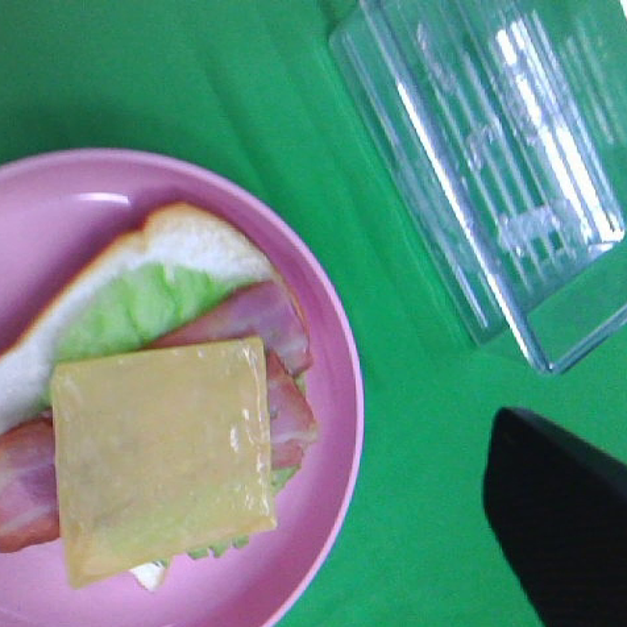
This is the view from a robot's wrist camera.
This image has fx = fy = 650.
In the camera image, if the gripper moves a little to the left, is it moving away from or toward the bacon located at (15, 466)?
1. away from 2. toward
2
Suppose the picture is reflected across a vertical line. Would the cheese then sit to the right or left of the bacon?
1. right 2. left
2
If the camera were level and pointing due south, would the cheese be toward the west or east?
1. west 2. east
2
